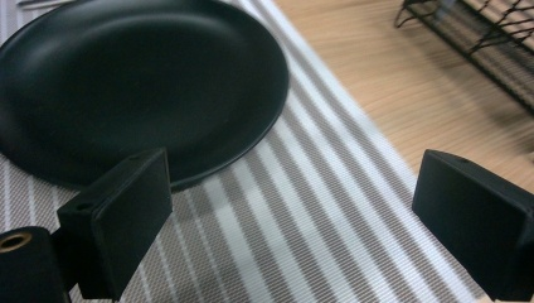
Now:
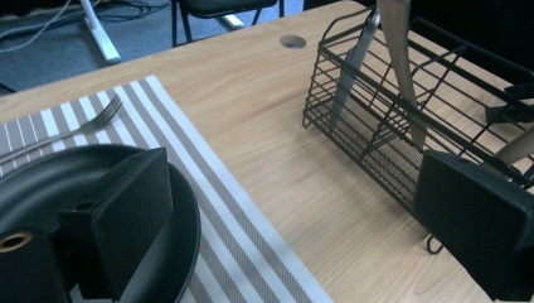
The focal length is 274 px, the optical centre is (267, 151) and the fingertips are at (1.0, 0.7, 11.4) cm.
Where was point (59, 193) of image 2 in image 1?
[135, 28]
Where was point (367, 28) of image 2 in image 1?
out of view
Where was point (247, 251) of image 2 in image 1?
[331, 121]
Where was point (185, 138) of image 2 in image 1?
[267, 14]
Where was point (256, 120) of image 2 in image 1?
[342, 12]
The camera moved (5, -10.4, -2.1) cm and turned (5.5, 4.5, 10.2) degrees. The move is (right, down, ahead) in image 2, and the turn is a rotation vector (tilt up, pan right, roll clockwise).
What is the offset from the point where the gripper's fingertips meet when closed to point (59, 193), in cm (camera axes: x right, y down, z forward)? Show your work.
In image 1: (135, 28)
Lens distortion: small
With the camera's turn undone = (135, 28) rotated by (-5.5, -4.5, -10.2) degrees = (95, 81)
Shift in y = 81 - 193 = -112 px
Pixels from centre = 81 - 151 = -70 px
Depth = (focal length × move down - pixels from centre × move ahead) / shift = (274 × (-10.4) - (-70) × (-2.1)) / (-112) = (-2849.6 - 147) / (-112) = -2996.6 / (-112) = 26.8 cm
Right of the camera ≈ -20.5 cm
Down from the camera ≈ 4.1 cm
From the fingertips = (right, down, depth) - fingertips = (-20.5, 4.1, 26.8) - (1.0, 0.7, 11.4) = (-21.5, 3.4, 15.4) cm
Would the fingertips close on that exact spot? no
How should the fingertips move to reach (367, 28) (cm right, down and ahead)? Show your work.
In image 1: out of view, so can't triangulate
Depth ≈ 28.8 cm
Right of the camera = (x - centre x) × depth / focal length = (367 - 267) × 28.8 / 274 = 10.5 cm
Down from the camera = (y - centre y) × depth / focal length = (28 - 151) × 28.8 / 274 = -12.9 cm
From the fingertips = (right, down, depth) - fingertips = (10.5, -12.9, 28.8) - (1.0, 0.7, 11.4) = (9.5, -13.6, 17.4) cm
Would the fingertips close on that exact spot? no
